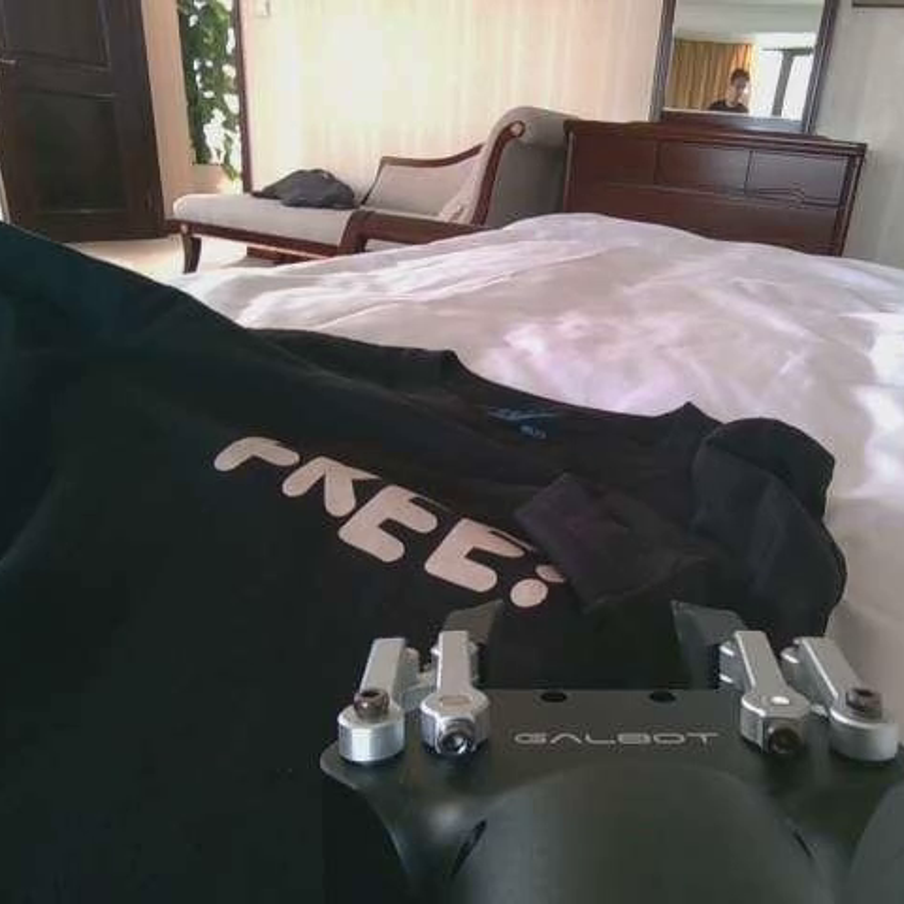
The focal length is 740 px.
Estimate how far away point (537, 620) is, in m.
0.267
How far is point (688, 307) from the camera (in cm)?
79.8
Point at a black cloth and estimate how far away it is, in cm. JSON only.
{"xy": [306, 187], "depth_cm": 351.4}
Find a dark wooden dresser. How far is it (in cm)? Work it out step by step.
Pixel: (720, 183)
Opposite edges: (568, 158), (853, 200)
Size in the image = √((853 − 568)² + (200 − 158)²) = 288 px
Actual size ≈ 112.9 cm
Distance from the camera = focal length × actual size / size in the image = 740 × 112.9 / 288 = 290.1 cm
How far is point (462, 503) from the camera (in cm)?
34.5
